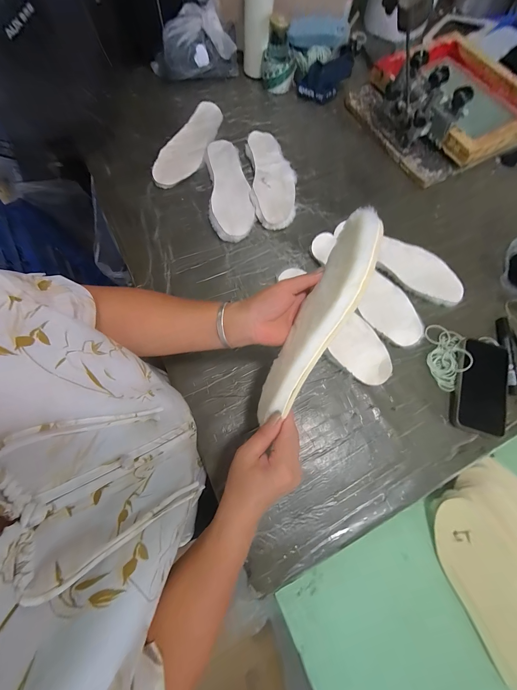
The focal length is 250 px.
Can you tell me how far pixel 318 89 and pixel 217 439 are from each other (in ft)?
2.855

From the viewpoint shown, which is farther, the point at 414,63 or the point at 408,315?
the point at 414,63

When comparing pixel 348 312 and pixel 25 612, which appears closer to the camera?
pixel 25 612

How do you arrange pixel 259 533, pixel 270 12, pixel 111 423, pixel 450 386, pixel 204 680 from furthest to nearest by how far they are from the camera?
pixel 204 680 > pixel 270 12 > pixel 450 386 > pixel 259 533 > pixel 111 423

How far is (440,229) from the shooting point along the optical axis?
1.803ft

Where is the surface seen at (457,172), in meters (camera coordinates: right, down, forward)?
(0.471, -0.408, 0.597)

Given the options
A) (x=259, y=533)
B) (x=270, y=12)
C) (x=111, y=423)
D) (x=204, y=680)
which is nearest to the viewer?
(x=111, y=423)

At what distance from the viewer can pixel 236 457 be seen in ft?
0.938

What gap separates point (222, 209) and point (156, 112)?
371mm

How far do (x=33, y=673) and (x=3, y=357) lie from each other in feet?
0.637

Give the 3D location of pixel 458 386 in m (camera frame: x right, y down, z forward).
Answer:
(0.341, 0.071, 0.431)

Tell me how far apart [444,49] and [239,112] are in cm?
57.5

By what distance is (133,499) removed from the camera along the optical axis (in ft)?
0.752

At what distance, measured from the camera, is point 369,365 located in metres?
0.431

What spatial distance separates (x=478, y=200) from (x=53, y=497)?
2.880ft

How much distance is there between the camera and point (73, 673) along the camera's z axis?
15.0 centimetres

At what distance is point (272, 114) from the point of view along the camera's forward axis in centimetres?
67.3

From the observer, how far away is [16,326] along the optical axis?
0.651 ft

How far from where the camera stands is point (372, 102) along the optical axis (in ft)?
2.117

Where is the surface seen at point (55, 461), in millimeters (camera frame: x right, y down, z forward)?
(-161, 92, 200)

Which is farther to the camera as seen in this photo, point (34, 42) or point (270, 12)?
point (270, 12)

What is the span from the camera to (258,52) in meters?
0.632

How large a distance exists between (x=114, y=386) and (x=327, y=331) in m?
0.227
